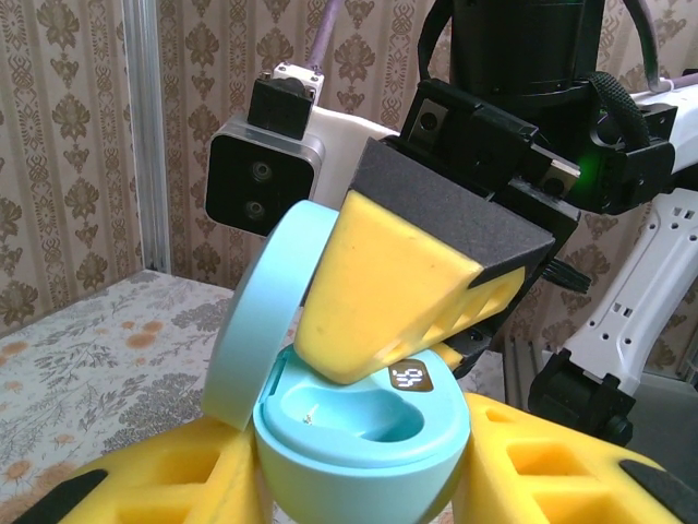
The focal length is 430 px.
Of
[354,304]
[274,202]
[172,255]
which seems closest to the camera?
[354,304]

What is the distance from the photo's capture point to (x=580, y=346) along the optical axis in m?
0.405

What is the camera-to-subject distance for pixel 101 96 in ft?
2.387

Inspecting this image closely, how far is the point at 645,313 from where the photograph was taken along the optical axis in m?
0.381

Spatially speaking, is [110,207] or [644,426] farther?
[110,207]

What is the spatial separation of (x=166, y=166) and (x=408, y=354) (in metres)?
0.880

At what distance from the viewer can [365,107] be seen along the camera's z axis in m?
0.703

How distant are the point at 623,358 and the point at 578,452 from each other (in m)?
0.382

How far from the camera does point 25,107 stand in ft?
2.010

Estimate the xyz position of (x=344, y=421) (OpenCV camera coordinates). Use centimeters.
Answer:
(-0.2, 3.0, 7.9)

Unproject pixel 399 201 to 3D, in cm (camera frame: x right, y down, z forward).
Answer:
(1.1, -1.4, 9.8)

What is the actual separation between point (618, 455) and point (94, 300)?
823 mm

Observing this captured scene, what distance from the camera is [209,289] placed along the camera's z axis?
0.811m

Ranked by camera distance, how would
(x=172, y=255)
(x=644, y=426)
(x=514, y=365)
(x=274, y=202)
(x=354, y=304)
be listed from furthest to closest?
(x=172, y=255) > (x=514, y=365) > (x=644, y=426) > (x=274, y=202) > (x=354, y=304)

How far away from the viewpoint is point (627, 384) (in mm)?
378

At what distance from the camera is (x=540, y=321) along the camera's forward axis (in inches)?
28.88

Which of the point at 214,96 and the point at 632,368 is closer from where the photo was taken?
the point at 632,368

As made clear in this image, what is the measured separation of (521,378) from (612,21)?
518 millimetres

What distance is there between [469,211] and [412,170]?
19 mm

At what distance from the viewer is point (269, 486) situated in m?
0.072

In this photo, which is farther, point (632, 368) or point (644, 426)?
point (644, 426)

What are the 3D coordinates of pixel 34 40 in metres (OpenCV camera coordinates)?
(-0.458, -0.319, 0.606)

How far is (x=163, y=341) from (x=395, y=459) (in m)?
0.655
